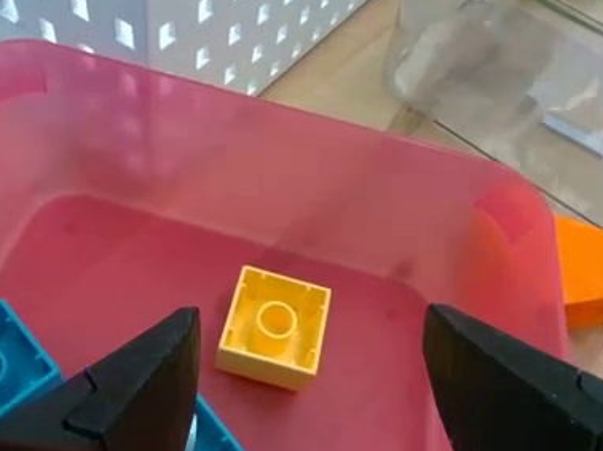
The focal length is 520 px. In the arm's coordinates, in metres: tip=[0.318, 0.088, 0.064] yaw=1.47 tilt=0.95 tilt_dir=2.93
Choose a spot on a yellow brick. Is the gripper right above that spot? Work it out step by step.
Yellow brick: pixel (276, 324)
Spot straight below the gripper: (263, 421)
Error right in the picture ≈ 0.001 m
Error up in the picture ≈ 0.027 m
Picture right, in the arm's axes = (cos(yaw), sin(yaw)) = (cos(1.47), sin(1.47)) = (0.101, 0.995)
Picture up, in the arm's axes = (-sin(yaw), cos(yaw)) = (-0.995, 0.101)
Move = error right · picture right + error up · picture up = 0.001 · (0.101, 0.995) + 0.027 · (-0.995, 0.101) = (-0.027, 0.004) m
New position = tip + move = (0.318, 0.088) + (-0.027, 0.004) = (0.291, 0.092) m
Distance to move = √((-0.027)² + 0.004²) = 0.027 m
Lined up (within 0.02 m)? 0.027 ≥ 0.02, so no
